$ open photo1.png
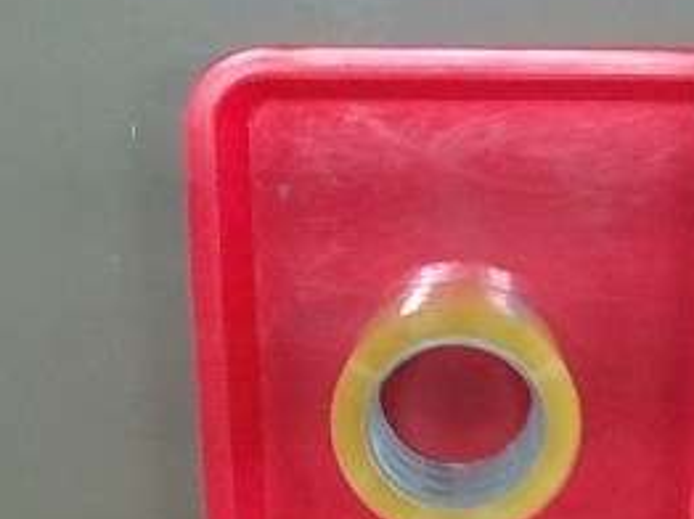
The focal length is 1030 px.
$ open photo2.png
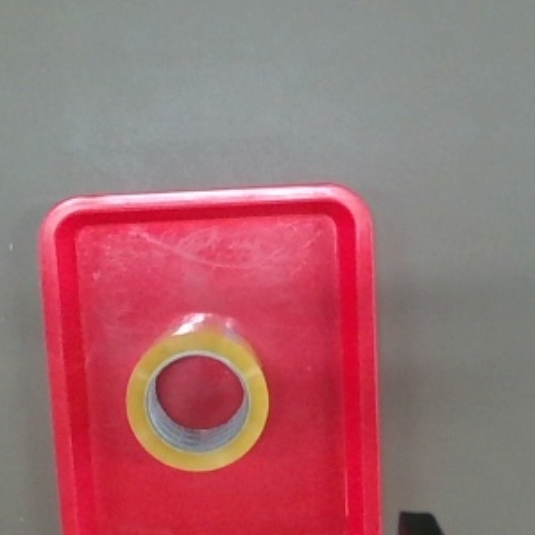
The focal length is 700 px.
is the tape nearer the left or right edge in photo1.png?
right

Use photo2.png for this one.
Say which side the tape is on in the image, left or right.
left

